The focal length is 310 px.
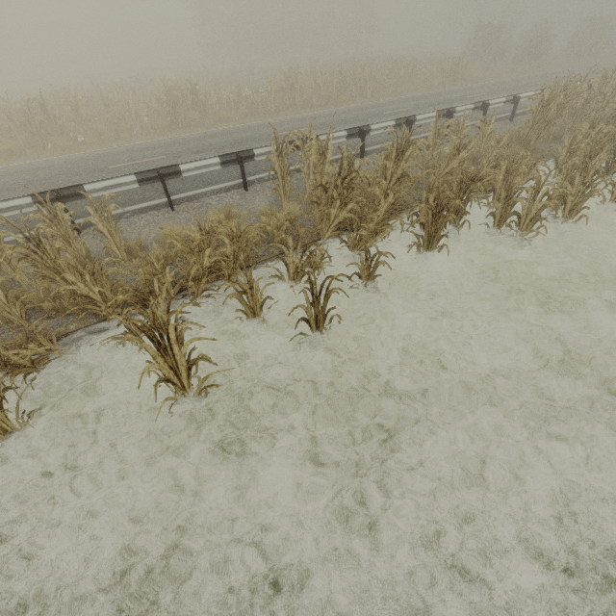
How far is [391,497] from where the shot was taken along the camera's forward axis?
3.39 metres

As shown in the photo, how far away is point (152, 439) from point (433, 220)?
575 cm

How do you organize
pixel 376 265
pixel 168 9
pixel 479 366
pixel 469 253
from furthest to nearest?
pixel 168 9 > pixel 469 253 > pixel 376 265 > pixel 479 366

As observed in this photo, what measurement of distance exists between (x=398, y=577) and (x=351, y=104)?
20.8m

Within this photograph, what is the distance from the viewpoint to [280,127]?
1309 centimetres

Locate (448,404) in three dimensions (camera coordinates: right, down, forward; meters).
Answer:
(1.91, 1.32, 4.20)

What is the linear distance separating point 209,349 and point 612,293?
7.42 meters

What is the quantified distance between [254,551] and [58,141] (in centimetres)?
1665

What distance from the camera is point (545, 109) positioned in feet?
29.5

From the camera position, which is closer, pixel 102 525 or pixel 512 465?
pixel 102 525

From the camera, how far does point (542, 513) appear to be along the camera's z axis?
10.5ft

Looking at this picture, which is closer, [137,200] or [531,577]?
[531,577]

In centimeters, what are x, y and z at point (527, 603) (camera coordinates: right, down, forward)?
(194, 261, 271)

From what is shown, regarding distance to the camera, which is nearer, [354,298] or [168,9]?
[354,298]

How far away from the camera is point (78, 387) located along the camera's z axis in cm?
459

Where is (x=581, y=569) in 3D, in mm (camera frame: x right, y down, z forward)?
(2549, 2433, 2867)

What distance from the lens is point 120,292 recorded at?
4652 millimetres

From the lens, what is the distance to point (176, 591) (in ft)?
9.48

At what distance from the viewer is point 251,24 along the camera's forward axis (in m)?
34.8

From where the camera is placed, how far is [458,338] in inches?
200

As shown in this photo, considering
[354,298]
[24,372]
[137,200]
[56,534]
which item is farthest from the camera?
[137,200]

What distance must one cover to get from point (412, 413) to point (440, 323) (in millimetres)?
1905
